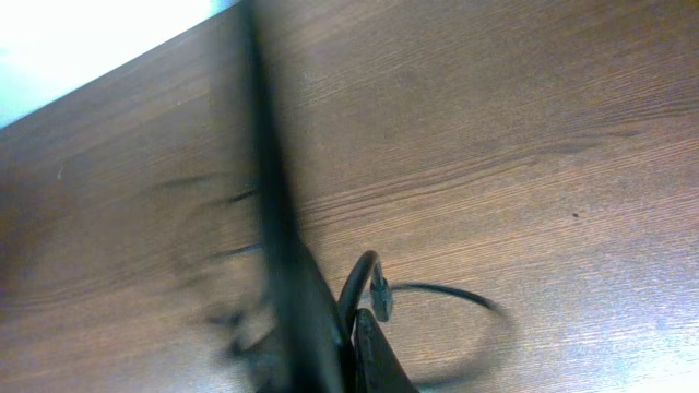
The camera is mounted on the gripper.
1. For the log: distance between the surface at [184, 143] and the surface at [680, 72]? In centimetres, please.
64.1
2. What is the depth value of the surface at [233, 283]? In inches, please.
18.9
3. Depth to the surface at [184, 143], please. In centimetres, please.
57.4
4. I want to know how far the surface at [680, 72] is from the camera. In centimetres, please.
35.5
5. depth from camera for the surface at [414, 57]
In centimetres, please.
46.4
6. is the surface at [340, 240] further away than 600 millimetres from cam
no
